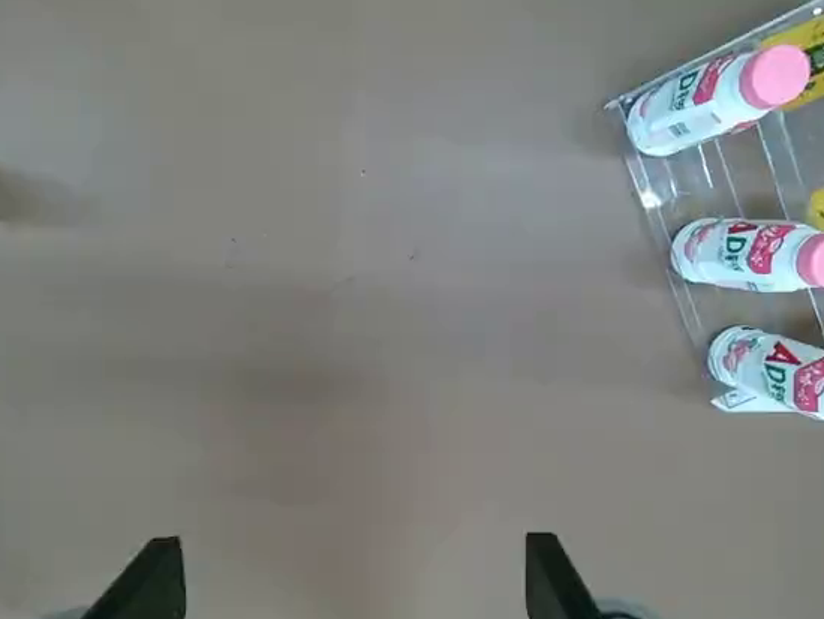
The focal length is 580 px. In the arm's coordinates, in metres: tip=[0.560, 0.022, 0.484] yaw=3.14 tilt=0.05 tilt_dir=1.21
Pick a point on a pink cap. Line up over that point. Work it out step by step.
Pink cap: pixel (773, 77)
Where the gripper would land: (393, 313)
Offset right in the picture ≈ 0.270 m
Offset up in the picture ≈ 0.188 m
Picture right, in the arm's axes = (cos(yaw), sin(yaw)) = (cos(3.14), sin(3.14)) = (-1.000, 0.002)
Picture up, in the arm's axes = (-sin(yaw), cos(yaw)) = (-0.002, -1.000)
Move = offset right · picture right + offset up · picture up = 0.270 · (-1.000, 0.002) + 0.188 · (-0.002, -1.000) = (-0.270, -0.187) m
Goal = tip + move = (0.560, 0.022) + (-0.270, -0.187) = (0.290, -0.165) m
Distance to move = √((-0.270)² + (-0.187)²) = 0.328 m
Already lined up (within 0.02 m)? 0.328 ≥ 0.02, so no
